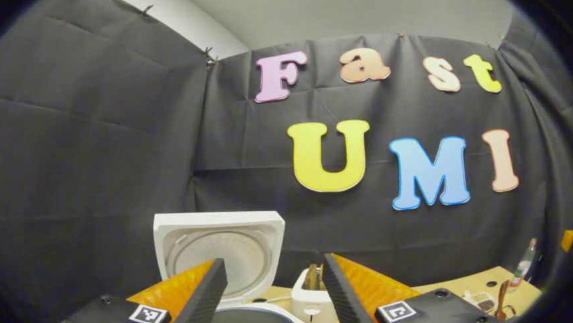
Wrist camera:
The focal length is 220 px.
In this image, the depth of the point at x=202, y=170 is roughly 41.9 in.
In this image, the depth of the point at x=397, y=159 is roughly 31.6 in.
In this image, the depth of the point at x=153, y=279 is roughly 27.1 in.
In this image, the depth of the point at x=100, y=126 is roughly 23.2 in.
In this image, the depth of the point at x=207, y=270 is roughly 4.8 in.
